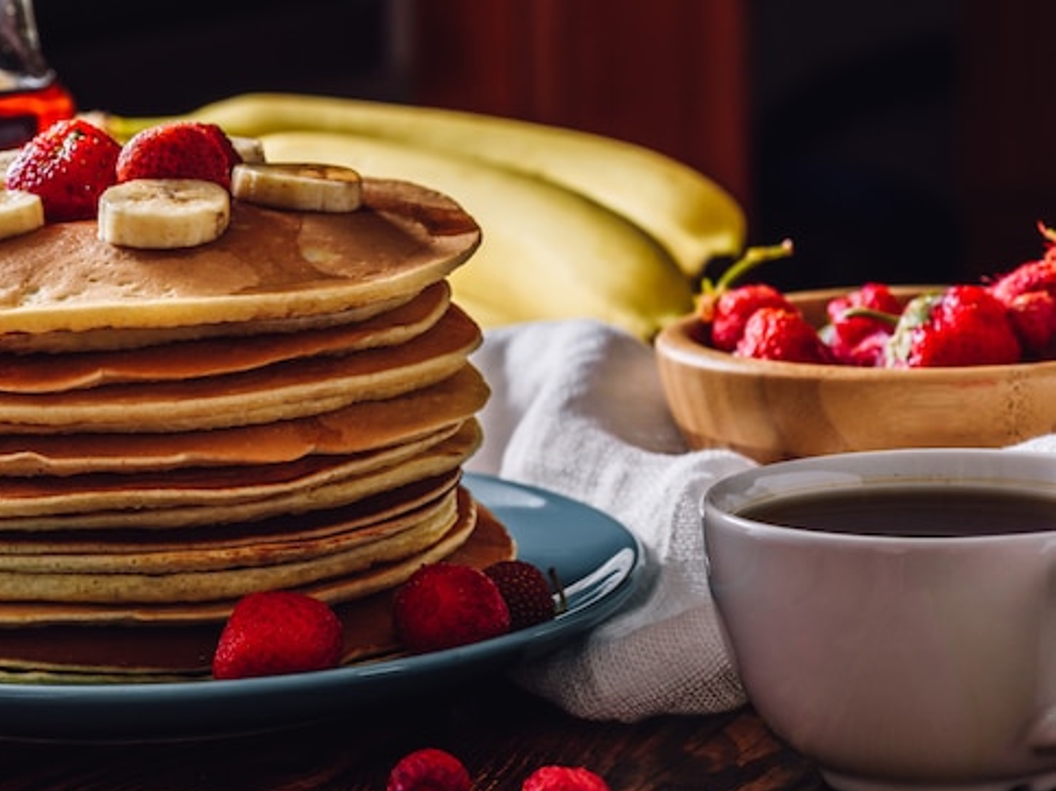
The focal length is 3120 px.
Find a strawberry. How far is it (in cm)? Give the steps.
Location: (954, 331)
Opposite edges: (890, 337), (1011, 326)
Size in the image = √((1011 − 890)² + (337 − 326)²) = 121 px
Physical size ≈ 2.6 cm
Depth = focal length × physical size / size in the image = 3120 × 2.6 / 121 = 67.0 cm
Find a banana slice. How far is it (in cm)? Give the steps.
Location: (162, 213)
Opposite edges: (97, 217), (228, 210)
Size in the image = √((228 − 97)² + (217 − 210)²) = 131 px
Physical size ≈ 2.5 cm
Depth = focal length × physical size / size in the image = 3120 × 2.5 / 131 = 59.5 cm
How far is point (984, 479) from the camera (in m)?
0.556
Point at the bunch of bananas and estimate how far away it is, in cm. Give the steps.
Location: (519, 199)
Opposite edges: (112, 116), (737, 252)
Size in the image = √((737 − 112)² + (252 − 116)²) = 640 px
Physical size ≈ 18.9 cm
Depth = focal length × physical size / size in the image = 3120 × 18.9 / 640 = 92.1 cm
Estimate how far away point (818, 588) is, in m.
0.529
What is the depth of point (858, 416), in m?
0.663
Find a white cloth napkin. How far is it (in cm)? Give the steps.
Location: (632, 479)
Opposite edges: (554, 322), (676, 711)
Size in the image = √((676 − 554)² + (711 − 322)²) = 408 px
Physical size ≈ 9.0 cm
Depth = focal length × physical size / size in the image = 3120 × 9.0 / 408 = 68.8 cm
